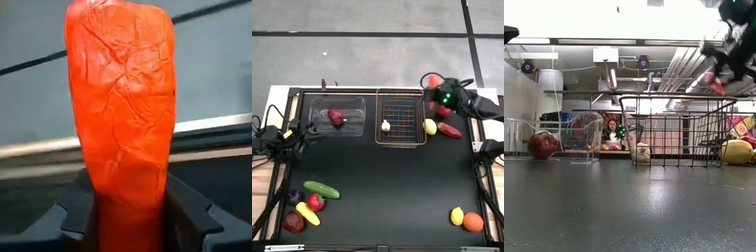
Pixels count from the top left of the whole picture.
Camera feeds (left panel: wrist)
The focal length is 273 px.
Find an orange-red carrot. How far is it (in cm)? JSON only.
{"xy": [121, 110], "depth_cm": 7.4}
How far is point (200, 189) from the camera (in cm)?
29.7
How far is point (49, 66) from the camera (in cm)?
203.2
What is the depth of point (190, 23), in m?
1.64
